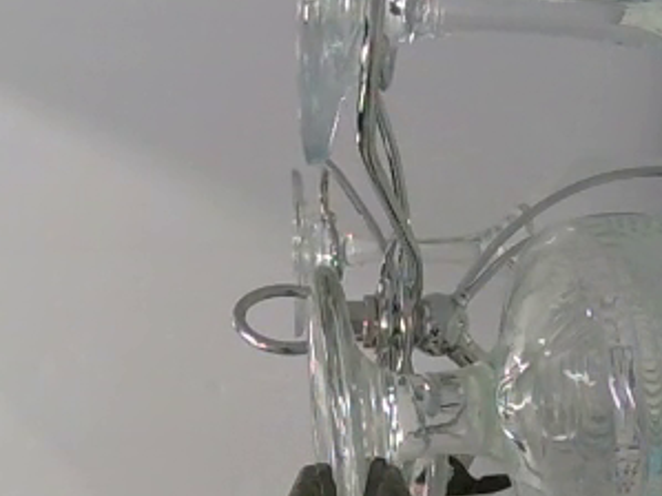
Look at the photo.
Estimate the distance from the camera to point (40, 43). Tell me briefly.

Looks like 761 mm.

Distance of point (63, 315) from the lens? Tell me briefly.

791 mm from the camera.

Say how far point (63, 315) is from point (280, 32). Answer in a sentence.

The distance is about 313 mm.

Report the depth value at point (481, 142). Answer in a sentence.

I'd estimate 789 mm.

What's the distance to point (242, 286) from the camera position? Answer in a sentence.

It's about 796 mm away.

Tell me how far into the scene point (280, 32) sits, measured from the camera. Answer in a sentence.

Point (280, 32) sits about 770 mm away.

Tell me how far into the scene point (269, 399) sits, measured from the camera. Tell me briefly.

Roughly 810 mm.

